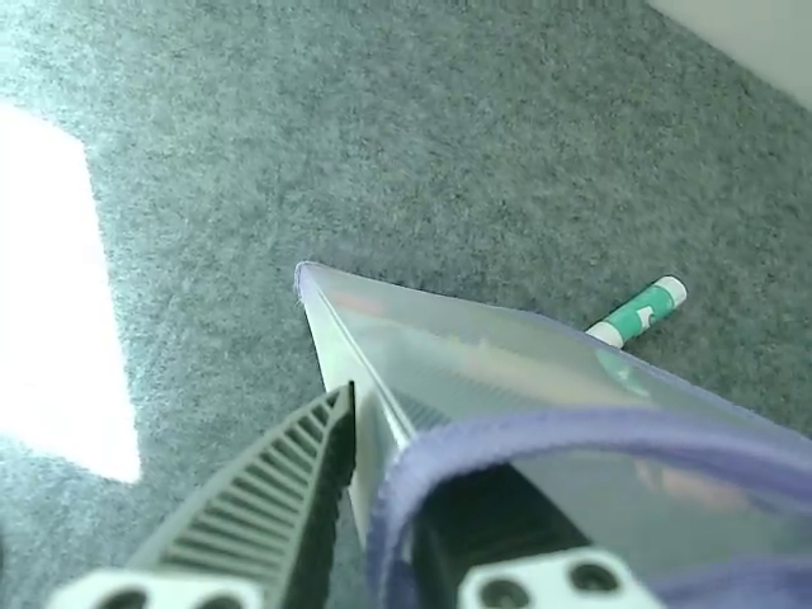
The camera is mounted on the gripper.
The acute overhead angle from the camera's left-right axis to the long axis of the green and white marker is 33 deg.
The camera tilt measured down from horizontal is 68 deg.
